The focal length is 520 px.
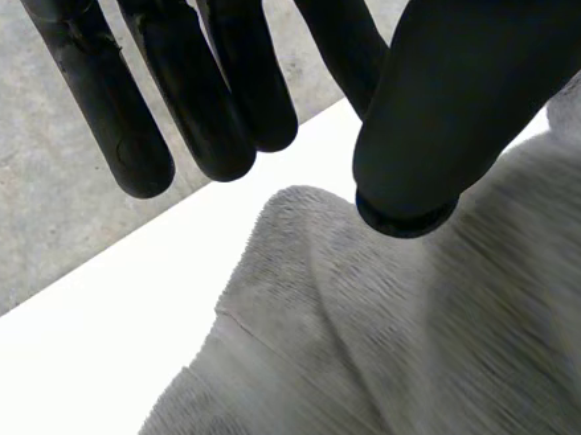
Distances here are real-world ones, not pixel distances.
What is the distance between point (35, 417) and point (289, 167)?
1.125 ft

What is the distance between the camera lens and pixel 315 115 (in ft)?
2.39

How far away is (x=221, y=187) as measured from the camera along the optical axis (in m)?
0.63

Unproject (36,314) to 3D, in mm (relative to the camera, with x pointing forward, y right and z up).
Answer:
(531, -257, -97)

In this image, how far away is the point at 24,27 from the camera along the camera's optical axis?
539 mm

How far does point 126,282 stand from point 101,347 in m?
0.10

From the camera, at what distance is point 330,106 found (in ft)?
2.42

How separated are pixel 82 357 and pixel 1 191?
25.7 centimetres

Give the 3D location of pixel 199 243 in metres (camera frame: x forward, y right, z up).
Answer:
(0.499, -0.087, -0.025)

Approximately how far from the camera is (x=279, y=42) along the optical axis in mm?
687

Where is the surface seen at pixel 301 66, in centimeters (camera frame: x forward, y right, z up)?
(70.9, 1.5, 20.9)

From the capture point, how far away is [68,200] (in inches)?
23.20

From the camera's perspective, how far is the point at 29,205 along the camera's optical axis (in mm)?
570

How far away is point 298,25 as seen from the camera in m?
0.70

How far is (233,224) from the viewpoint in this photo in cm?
50.6

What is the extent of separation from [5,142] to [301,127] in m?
0.36
